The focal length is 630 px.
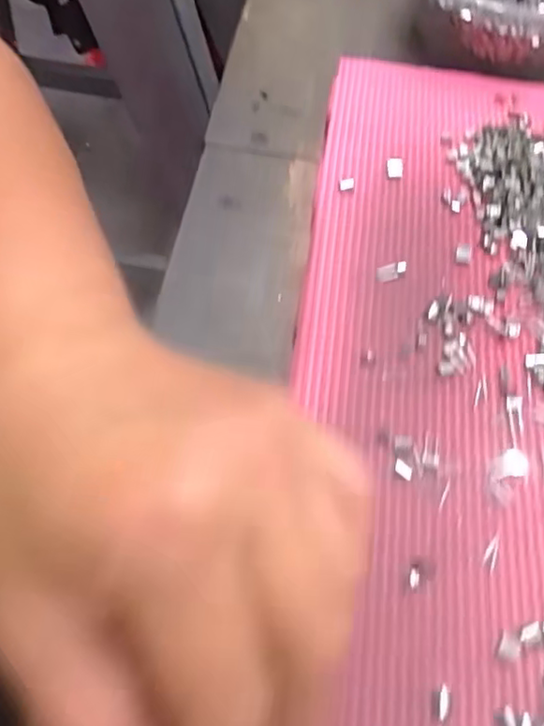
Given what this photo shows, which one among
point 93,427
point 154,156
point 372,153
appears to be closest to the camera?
point 93,427

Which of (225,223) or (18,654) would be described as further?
(225,223)

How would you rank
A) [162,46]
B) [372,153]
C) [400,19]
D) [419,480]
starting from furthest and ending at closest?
[162,46] > [400,19] > [372,153] > [419,480]

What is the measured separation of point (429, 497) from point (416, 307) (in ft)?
0.249

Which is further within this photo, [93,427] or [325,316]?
[325,316]

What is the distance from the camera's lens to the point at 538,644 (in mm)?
202

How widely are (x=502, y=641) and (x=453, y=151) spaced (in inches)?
8.09

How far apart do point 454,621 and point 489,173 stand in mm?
189

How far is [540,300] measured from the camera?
0.824 ft

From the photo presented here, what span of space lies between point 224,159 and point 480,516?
20.1 centimetres

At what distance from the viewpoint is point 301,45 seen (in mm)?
347

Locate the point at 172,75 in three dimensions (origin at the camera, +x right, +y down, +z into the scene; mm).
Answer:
(-103, -307, 642)

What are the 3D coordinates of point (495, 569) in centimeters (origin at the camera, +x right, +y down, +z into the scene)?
(7.6, 6.7, 21.2)

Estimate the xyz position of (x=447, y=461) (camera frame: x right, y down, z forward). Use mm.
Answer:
(64, 34, 225)

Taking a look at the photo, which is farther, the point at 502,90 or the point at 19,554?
the point at 502,90

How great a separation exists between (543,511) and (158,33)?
1.921ft

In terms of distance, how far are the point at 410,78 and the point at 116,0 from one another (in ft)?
1.345

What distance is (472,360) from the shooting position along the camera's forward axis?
0.790 ft

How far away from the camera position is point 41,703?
0.482 feet

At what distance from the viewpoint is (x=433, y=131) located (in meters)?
0.290

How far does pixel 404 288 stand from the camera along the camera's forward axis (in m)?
0.256

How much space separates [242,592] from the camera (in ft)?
0.439

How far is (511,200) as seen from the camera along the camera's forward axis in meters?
0.267
